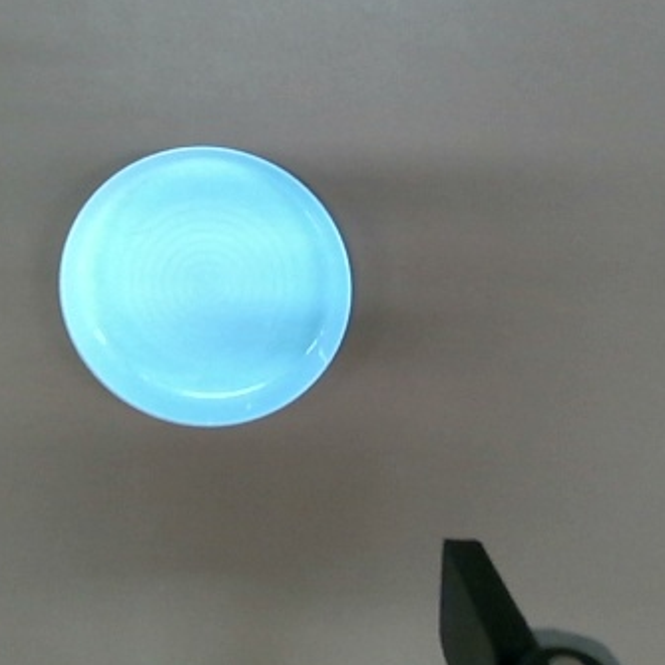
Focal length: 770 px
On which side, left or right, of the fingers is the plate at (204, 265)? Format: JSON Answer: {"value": "left"}
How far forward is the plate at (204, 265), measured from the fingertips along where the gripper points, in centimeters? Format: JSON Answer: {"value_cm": 35.1}
